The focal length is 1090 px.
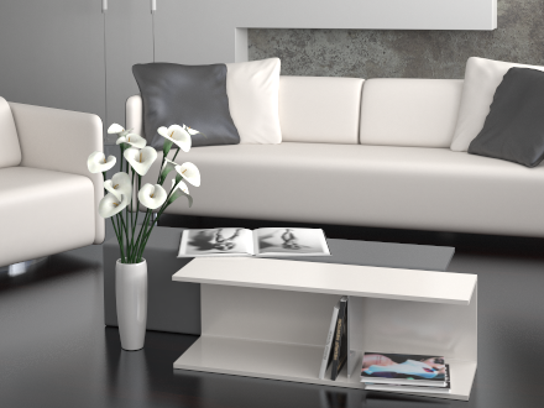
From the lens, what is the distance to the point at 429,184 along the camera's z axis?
17.2 ft

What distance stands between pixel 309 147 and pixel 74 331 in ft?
6.67

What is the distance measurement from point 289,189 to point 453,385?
6.64 ft

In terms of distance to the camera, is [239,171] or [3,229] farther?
[239,171]

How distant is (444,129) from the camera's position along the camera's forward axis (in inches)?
227

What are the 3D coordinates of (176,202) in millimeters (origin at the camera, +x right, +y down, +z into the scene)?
(-492, -12, 5627)

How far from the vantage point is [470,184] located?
17.1 ft

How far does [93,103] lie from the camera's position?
841 cm

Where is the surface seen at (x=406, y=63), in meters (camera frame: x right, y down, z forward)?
(0.97, -1.01, 7.87)

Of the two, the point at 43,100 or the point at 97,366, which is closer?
the point at 97,366

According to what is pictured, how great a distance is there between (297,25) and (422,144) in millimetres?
2282

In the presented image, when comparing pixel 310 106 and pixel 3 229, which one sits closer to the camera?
pixel 3 229

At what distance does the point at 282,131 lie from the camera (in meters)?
5.98

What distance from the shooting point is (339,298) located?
385 cm

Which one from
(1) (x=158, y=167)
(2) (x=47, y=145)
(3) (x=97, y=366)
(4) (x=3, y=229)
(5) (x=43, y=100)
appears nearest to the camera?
(3) (x=97, y=366)

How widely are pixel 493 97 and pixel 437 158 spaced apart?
1.59 feet

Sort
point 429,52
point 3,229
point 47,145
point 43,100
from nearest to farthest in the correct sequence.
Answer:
point 3,229 < point 47,145 < point 429,52 < point 43,100

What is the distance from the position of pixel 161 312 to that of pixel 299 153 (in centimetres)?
167

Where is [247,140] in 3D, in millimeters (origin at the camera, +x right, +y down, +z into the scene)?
(-130, -345, 5903)

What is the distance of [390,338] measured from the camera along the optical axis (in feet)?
12.6

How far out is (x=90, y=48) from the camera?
8321 mm

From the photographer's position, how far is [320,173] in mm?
5388

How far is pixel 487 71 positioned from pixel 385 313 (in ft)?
7.36
